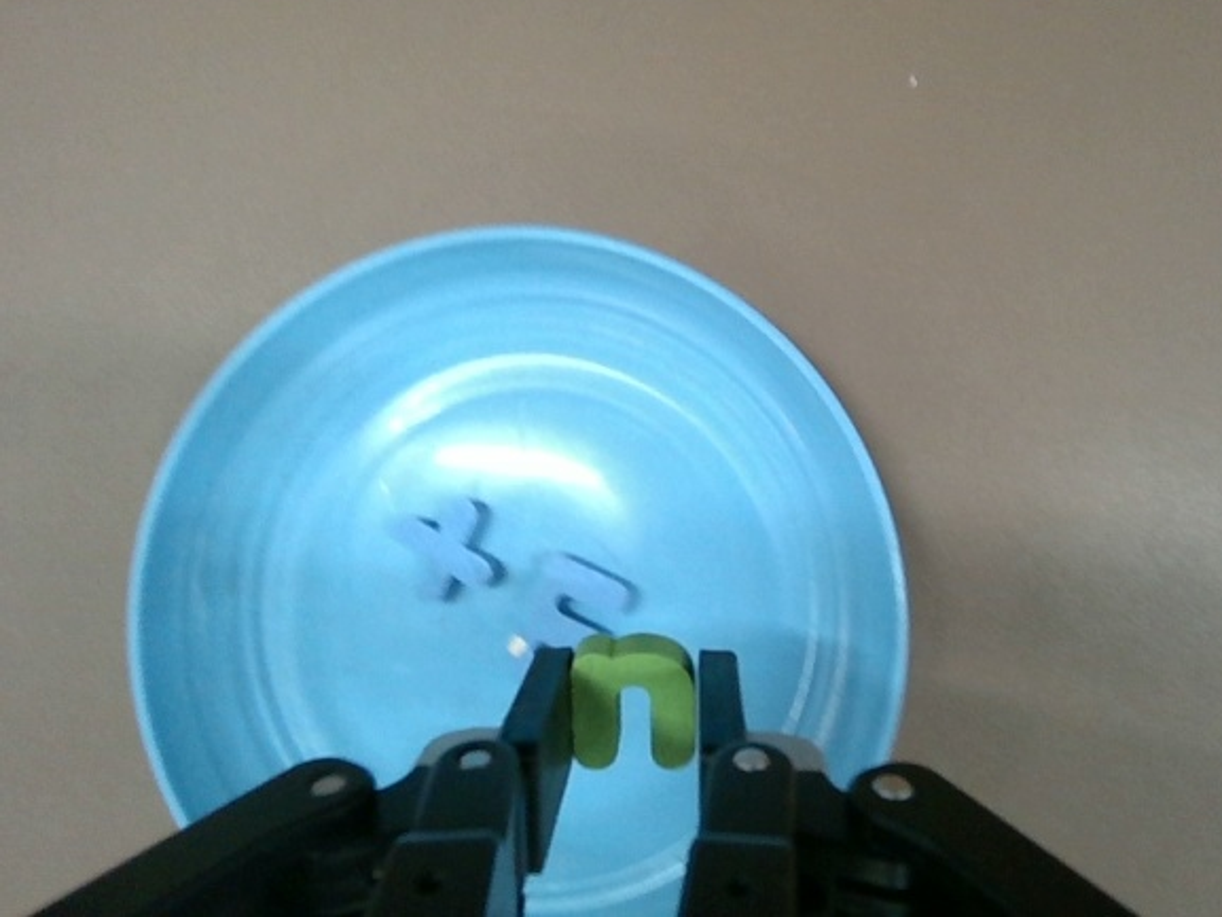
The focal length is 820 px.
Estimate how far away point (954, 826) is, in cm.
10.2
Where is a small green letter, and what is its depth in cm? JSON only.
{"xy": [638, 661], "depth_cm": 14.6}
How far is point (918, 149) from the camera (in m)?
0.233
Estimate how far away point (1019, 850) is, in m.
0.097
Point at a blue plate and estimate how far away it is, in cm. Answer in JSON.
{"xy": [500, 441], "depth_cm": 23.0}
